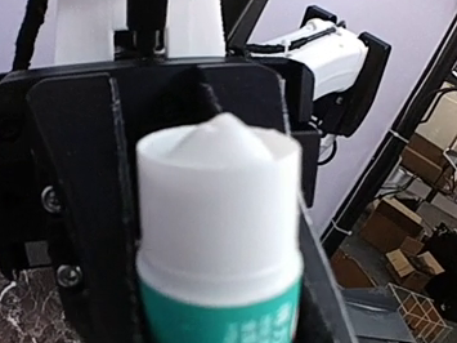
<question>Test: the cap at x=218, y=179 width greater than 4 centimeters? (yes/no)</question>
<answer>No.</answer>
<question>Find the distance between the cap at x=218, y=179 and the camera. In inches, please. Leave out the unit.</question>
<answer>1.9</answer>
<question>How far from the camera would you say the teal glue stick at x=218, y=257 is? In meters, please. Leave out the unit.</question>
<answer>0.053</answer>
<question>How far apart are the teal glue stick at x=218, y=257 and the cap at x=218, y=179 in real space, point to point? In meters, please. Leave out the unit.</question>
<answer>0.009</answer>
